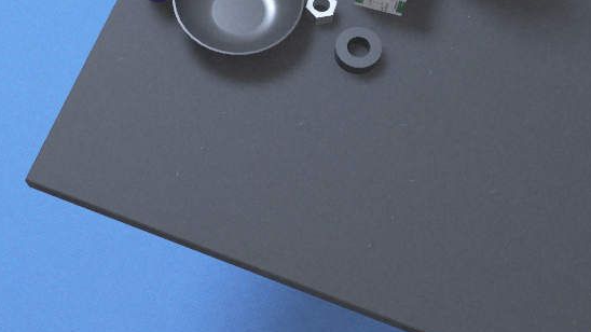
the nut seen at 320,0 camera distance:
1185 millimeters
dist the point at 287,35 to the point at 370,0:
138 millimeters
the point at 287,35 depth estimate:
1127 millimeters
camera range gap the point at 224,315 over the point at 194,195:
661 millimeters
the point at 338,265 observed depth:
1059 millimeters
